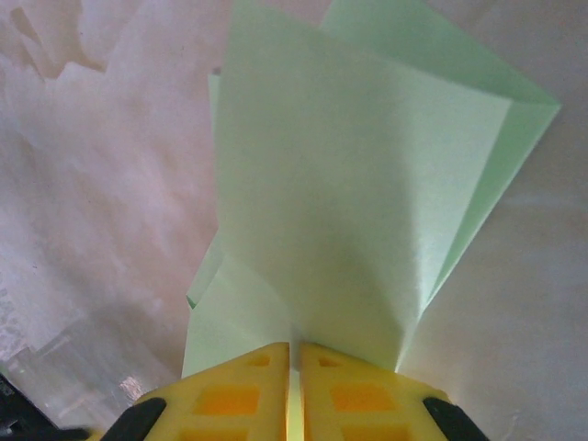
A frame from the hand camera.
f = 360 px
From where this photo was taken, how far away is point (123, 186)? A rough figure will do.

Around 4 in.

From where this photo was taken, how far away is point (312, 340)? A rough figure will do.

Around 3 in.

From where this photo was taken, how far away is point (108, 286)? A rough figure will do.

Around 6 in.

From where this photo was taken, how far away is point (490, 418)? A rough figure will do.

Around 3 in.

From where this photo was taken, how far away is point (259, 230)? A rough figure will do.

Around 3 in.

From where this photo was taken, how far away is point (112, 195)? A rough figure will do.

Around 5 in.

